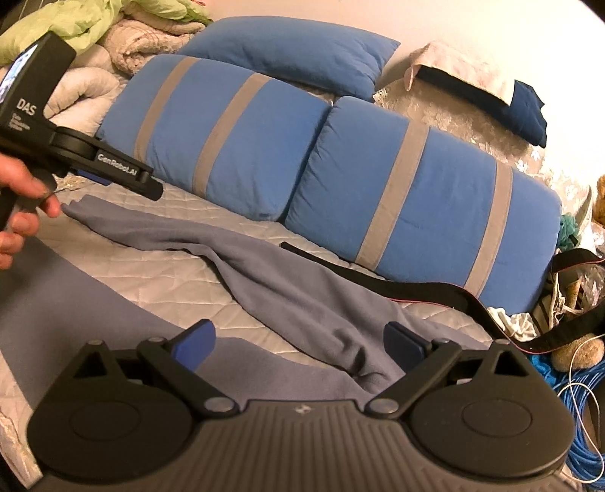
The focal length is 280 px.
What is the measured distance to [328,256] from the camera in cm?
53.0

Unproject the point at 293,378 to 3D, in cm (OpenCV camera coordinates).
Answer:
(-0.6, 11.1, 23.7)

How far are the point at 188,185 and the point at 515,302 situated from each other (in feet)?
2.493

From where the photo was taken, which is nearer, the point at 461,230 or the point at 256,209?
the point at 461,230

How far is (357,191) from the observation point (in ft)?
1.685

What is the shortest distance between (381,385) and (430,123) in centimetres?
59.3

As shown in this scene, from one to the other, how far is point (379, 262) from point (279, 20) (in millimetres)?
744

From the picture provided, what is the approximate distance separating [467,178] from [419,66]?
0.284 metres

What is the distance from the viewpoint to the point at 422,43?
627 millimetres

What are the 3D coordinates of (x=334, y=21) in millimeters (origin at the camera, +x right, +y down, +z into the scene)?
(114, -781, 693)

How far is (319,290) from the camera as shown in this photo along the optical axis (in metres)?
0.392

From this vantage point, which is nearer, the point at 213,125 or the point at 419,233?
the point at 419,233

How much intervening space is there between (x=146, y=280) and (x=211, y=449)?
1.043 feet

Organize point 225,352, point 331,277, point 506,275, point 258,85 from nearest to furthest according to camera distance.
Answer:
point 225,352 < point 331,277 < point 506,275 < point 258,85

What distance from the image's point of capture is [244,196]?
0.562 meters

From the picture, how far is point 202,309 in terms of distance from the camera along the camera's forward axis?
1.026 feet

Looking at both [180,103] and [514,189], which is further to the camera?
[180,103]

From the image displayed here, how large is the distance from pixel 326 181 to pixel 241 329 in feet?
1.103

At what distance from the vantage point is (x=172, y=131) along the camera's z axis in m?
0.563

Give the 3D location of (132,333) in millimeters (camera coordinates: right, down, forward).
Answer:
(-156, 73, 221)

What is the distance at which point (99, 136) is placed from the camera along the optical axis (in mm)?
575

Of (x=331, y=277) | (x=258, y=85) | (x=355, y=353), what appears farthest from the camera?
(x=258, y=85)

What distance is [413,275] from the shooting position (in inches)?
19.66
